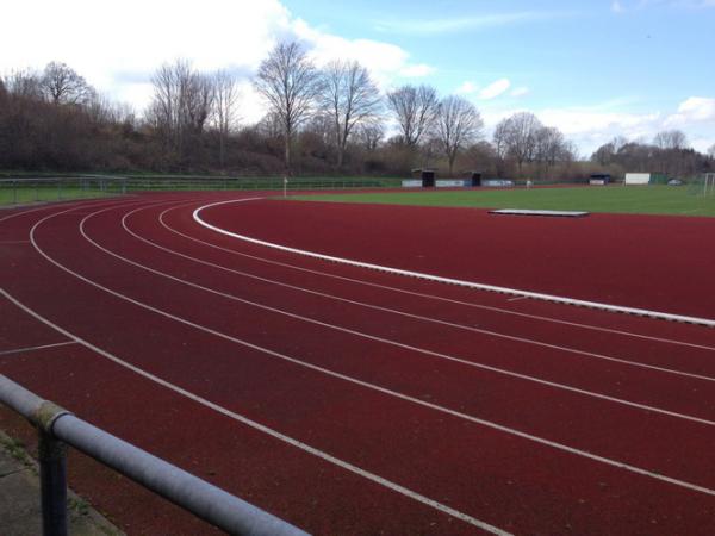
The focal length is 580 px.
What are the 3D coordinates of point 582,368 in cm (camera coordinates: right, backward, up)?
(256, -660, -115)

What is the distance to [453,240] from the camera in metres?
19.1

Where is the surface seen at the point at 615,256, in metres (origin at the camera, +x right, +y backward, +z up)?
(6.88, -15.43, 0.30)

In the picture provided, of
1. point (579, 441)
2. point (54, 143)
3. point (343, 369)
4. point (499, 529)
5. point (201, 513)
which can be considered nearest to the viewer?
point (201, 513)

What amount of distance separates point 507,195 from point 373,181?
27.6 meters

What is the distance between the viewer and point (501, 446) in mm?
4707

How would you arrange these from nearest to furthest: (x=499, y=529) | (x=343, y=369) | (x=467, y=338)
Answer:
(x=499, y=529), (x=343, y=369), (x=467, y=338)

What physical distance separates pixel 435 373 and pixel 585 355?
2.08 m

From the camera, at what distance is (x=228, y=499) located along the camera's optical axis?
1.49m

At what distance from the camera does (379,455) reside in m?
4.51

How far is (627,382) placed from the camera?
6.14 metres

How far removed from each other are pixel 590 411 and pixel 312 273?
8007 mm

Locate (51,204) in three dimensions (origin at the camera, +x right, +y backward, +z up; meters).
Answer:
(-15.81, -29.91, 3.30)

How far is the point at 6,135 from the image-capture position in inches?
2093

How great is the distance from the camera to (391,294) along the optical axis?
10617mm

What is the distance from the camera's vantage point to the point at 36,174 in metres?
49.8

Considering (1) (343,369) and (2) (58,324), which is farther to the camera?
(2) (58,324)

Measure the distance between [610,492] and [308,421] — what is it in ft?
8.10

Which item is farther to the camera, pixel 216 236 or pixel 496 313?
pixel 216 236

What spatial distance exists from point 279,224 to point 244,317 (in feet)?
50.5

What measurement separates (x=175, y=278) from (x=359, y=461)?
26.8 ft

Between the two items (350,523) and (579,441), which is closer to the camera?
(350,523)

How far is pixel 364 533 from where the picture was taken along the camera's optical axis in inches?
138
